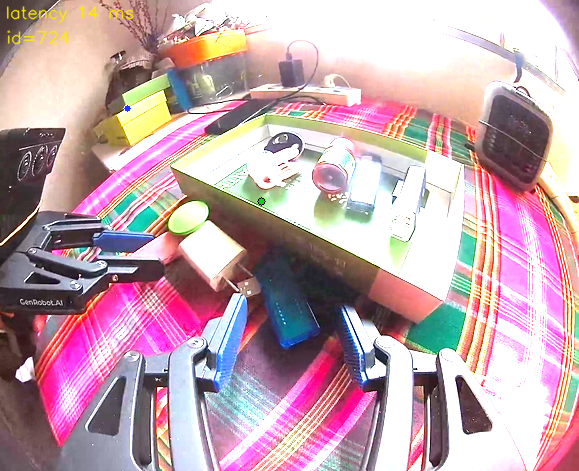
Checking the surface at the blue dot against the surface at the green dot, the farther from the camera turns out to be the surface at the blue dot.
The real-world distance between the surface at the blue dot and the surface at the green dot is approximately 50.2 centimeters.
